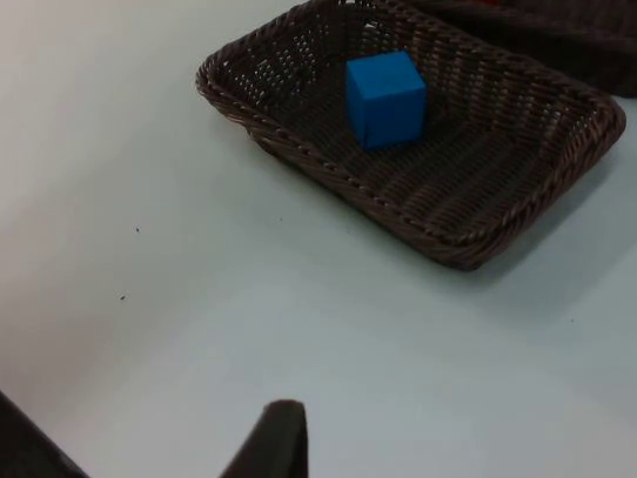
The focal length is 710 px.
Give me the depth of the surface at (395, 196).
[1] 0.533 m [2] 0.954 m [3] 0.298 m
[1]
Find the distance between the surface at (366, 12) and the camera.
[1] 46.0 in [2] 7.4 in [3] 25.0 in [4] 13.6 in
[3]
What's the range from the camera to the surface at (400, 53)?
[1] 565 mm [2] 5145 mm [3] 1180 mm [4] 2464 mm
[1]
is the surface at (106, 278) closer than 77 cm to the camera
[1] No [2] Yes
[2]
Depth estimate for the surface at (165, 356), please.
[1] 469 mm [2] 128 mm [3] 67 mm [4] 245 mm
[1]
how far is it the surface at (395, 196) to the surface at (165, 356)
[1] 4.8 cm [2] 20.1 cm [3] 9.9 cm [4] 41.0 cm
[2]
